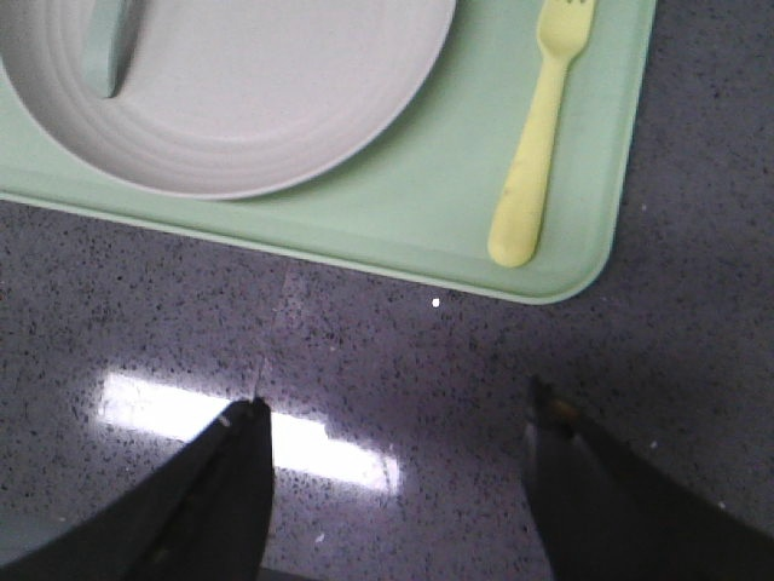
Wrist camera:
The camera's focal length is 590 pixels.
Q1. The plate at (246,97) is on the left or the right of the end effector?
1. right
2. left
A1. 2

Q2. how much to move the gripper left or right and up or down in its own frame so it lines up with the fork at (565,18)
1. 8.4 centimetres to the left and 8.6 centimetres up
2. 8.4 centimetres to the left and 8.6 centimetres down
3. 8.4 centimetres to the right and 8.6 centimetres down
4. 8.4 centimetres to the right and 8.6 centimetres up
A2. 4

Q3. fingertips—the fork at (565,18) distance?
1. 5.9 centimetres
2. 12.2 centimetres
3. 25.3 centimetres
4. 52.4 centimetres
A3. 3

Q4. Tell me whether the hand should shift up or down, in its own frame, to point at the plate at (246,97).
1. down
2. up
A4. 2

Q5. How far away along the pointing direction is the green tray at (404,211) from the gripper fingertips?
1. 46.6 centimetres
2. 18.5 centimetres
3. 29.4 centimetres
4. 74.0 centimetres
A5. 2

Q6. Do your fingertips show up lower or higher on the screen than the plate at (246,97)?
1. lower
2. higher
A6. 1

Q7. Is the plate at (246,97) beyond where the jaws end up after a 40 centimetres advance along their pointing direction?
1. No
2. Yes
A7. 1

